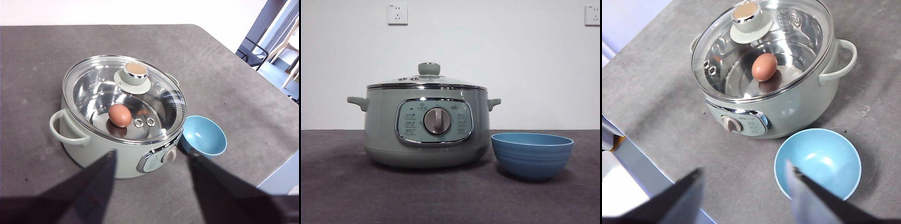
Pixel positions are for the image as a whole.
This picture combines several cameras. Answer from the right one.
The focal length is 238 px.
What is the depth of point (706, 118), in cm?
52.9
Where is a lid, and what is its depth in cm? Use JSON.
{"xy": [796, 32], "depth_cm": 42.2}
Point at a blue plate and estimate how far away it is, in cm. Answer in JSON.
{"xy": [818, 163], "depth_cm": 38.7}
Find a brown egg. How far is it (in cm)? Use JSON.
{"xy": [764, 66], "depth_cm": 42.6}
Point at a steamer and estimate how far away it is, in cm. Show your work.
Location: (796, 105)
Endpoints: (710, 109), (832, 20)
Span in the image = sqrt((832 - 710)^2 + (109 - 20)^2) = 151 px
True span: about 22.5 cm
Distance from the camera = focal length * true span / span in the image = 238 * 22.5 / 151 = 35.5 cm
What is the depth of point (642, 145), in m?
0.56
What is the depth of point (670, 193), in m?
0.10
